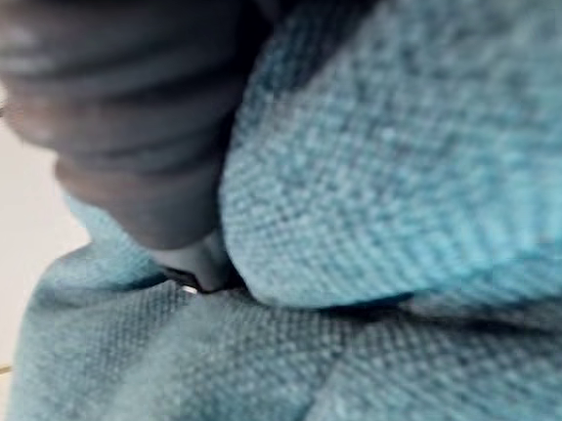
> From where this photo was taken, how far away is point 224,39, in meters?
About 0.054 meters
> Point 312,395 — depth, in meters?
About 0.059 meters
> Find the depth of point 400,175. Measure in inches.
About 1.9 inches
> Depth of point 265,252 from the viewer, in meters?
About 0.064 meters
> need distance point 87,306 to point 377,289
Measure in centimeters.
About 8.5 centimeters
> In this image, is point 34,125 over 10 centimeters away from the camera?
Nope
